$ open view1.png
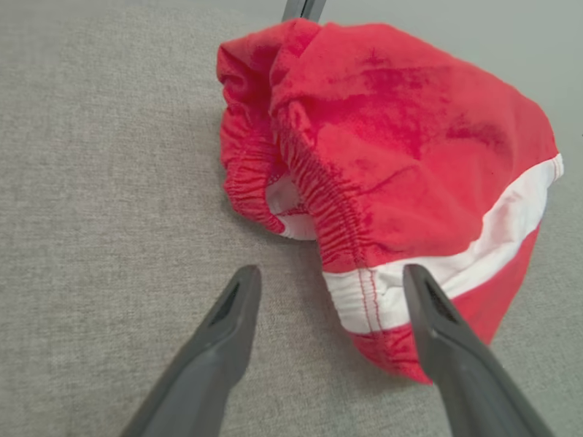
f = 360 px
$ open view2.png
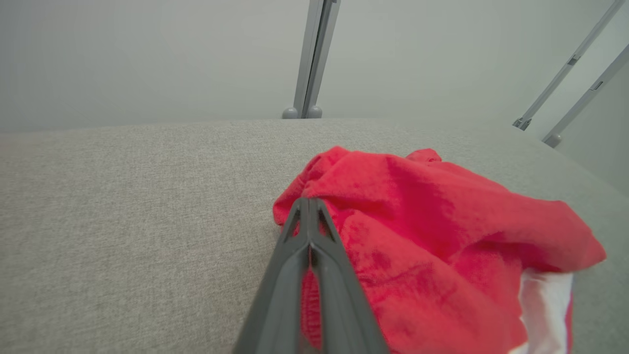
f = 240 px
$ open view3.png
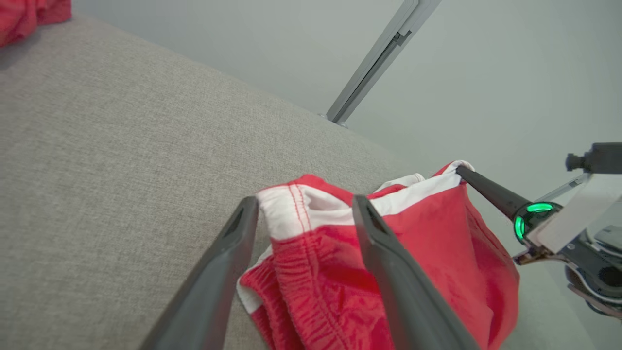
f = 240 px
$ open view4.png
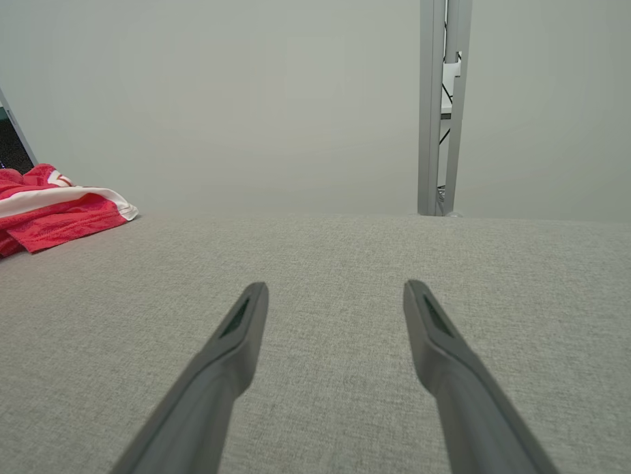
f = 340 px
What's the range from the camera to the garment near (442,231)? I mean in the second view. 125 millimeters.
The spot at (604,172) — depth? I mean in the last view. 483 millimeters.
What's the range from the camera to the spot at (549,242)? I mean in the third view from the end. 135 millimeters.
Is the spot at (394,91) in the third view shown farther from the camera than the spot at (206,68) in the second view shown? Yes.
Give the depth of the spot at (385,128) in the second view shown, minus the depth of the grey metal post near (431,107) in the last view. -182 millimeters.
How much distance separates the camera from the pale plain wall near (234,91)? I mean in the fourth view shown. 608 millimeters.
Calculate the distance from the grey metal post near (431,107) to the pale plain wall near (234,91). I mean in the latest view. 344 millimeters.
